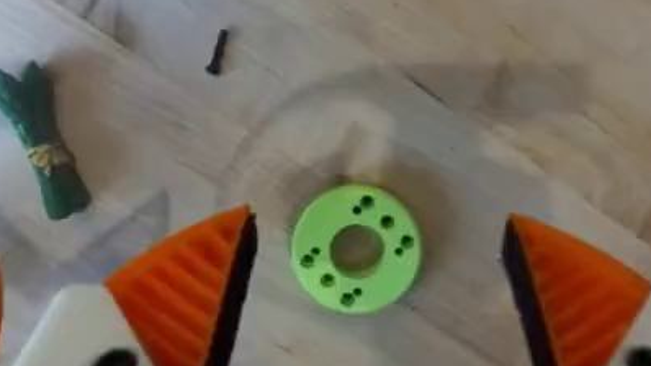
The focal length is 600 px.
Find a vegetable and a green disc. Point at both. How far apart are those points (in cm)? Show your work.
Vegetable: at (40, 141), depth ≈ 38.7 cm
Green disc: at (357, 245), depth ≈ 41.8 cm
Gap in the image plane ≈ 21.6 cm
Depth gap = 41.8 - 38.7 = 3.1 cm
Distance = √(gap in the image plane² + depth gap²) = √(21.6² + 3.1²) = 21.8 cm
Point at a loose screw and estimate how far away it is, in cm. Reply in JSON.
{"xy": [218, 49], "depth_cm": 39.7}
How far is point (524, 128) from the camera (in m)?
0.41
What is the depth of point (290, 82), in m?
0.40
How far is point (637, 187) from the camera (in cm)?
42.0
